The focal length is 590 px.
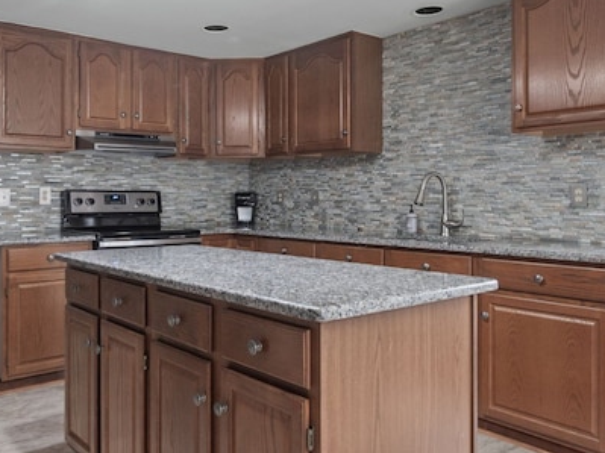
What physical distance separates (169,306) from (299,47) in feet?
9.64

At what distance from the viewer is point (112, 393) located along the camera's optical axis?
203 cm

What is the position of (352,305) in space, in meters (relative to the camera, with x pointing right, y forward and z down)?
(0.11, 1.28, 0.17)

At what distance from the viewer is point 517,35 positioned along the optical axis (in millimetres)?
2875

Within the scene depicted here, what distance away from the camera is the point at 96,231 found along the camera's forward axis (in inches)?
165

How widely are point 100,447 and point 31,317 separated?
1570mm

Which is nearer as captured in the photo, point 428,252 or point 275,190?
point 428,252

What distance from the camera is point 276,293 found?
1409 millimetres

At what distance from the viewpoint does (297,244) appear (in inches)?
150

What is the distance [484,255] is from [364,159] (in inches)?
62.2

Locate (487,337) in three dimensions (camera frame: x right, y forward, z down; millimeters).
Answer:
(847, 2784, 507)

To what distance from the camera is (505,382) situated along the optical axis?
274 cm

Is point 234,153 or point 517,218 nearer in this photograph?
point 517,218

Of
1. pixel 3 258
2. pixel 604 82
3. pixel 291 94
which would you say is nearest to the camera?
pixel 604 82

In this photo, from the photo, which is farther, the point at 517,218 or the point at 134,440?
the point at 517,218

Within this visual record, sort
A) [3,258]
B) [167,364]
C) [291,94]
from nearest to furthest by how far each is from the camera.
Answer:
[167,364]
[3,258]
[291,94]

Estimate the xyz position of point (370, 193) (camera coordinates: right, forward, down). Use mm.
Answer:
(469, 4122, -234)

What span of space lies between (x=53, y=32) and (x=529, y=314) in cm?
323

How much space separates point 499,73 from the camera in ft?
10.9

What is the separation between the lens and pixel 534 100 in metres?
2.83

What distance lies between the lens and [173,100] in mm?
4353

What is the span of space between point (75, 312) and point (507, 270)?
1.84m

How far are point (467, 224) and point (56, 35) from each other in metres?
2.84
